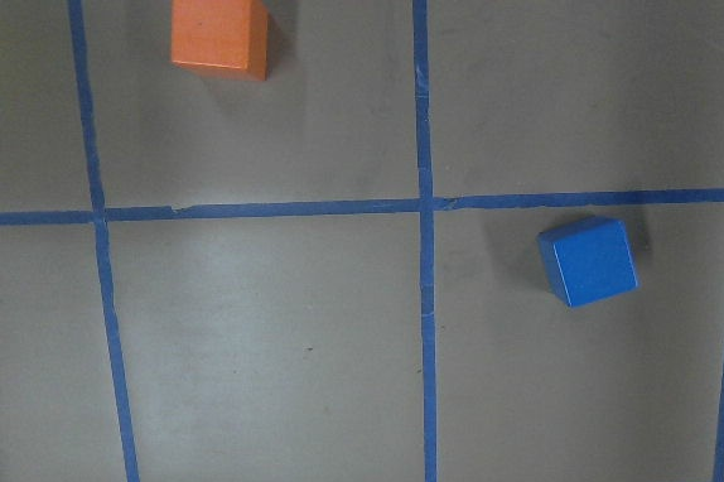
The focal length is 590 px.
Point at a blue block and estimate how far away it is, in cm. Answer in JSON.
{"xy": [587, 252], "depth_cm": 39.3}
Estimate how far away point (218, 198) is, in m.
0.434
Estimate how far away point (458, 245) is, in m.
0.442
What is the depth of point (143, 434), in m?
0.473
